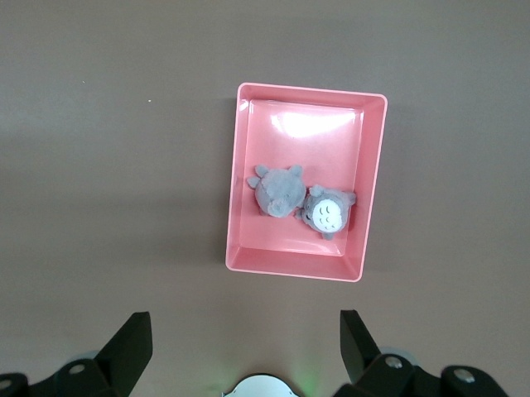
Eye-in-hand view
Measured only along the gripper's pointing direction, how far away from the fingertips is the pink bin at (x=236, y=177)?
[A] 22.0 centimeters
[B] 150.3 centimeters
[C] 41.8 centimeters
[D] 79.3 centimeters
C
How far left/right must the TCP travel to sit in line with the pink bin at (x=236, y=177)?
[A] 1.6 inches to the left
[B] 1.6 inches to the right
A
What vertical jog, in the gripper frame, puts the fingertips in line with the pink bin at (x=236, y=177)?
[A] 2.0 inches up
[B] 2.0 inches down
A
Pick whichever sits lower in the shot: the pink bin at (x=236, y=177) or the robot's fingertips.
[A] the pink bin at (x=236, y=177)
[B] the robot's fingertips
B
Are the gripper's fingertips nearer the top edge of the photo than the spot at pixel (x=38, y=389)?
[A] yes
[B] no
A
